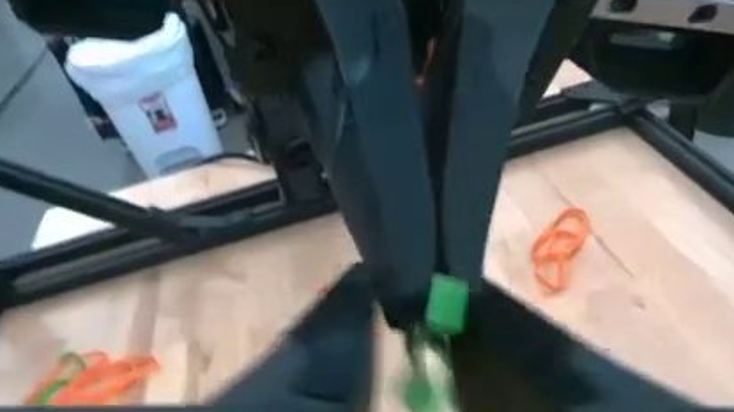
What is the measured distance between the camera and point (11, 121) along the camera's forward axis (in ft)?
10.584

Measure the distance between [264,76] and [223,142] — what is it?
269.1 cm

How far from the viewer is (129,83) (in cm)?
227.4

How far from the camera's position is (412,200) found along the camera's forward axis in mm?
89

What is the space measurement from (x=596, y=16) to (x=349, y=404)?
11.5 cm

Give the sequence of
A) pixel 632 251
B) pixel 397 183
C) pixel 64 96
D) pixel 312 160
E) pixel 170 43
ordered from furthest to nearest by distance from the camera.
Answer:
pixel 64 96 > pixel 170 43 > pixel 312 160 > pixel 632 251 > pixel 397 183

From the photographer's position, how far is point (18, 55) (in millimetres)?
4021

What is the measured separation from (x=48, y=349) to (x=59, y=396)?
2.89 inches

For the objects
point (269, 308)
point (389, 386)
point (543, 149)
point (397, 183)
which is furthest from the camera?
point (543, 149)

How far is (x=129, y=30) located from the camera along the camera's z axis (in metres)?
0.141

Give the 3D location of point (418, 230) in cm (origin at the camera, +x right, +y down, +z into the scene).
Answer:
(0.8, 0.4, 8.8)

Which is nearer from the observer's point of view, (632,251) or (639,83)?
(639,83)

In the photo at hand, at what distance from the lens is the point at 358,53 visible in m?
0.094

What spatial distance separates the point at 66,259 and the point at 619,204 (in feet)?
1.961

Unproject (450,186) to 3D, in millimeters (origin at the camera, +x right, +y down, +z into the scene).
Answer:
(13, -3, 91)

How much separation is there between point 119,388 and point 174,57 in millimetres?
2060

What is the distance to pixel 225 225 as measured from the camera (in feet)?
2.049

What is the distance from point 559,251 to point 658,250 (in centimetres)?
8.1

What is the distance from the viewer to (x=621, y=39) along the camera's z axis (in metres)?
0.157

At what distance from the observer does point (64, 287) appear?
2.042ft

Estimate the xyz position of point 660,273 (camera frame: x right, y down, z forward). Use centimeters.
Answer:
(24.2, 5.5, 47.7)

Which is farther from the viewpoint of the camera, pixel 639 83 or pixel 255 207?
pixel 255 207

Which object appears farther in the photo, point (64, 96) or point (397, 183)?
point (64, 96)
